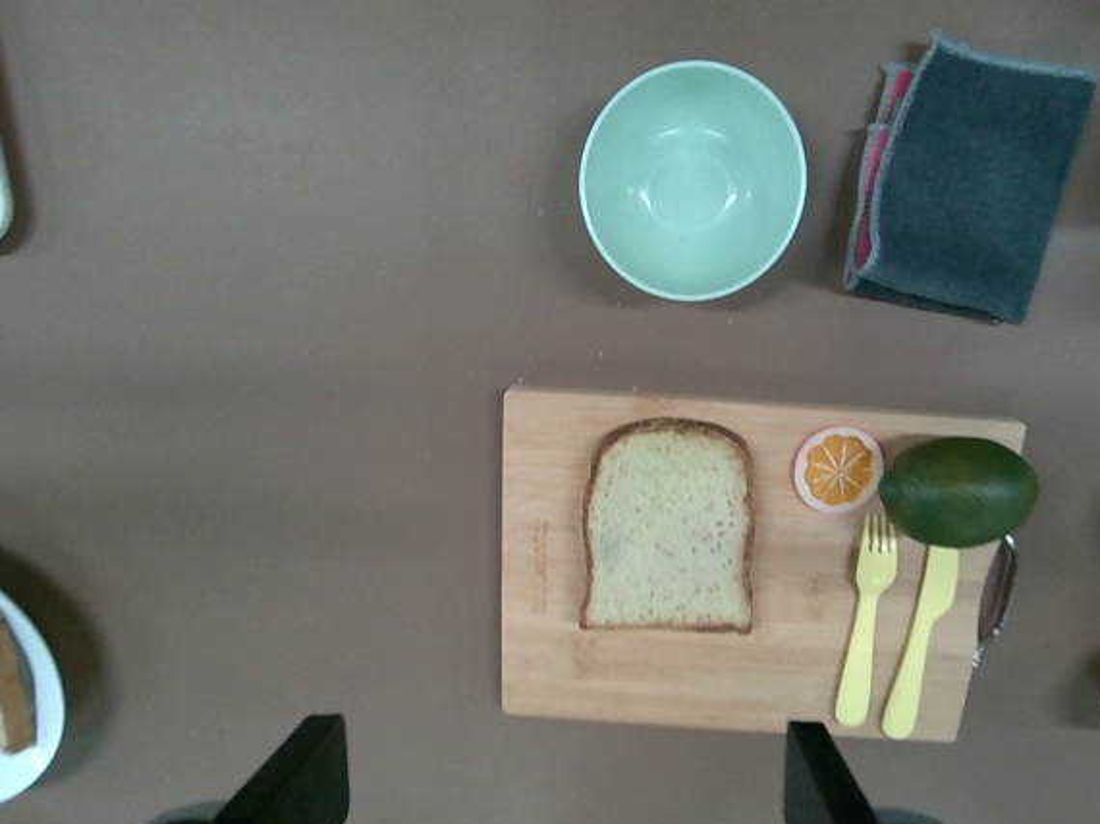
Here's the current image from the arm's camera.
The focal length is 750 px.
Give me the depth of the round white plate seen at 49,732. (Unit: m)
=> 0.540
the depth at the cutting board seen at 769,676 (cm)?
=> 53.1
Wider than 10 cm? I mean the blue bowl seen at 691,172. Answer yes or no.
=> Yes.
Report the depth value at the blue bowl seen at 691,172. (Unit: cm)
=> 43.6
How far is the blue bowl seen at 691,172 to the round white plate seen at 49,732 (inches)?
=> 23.5
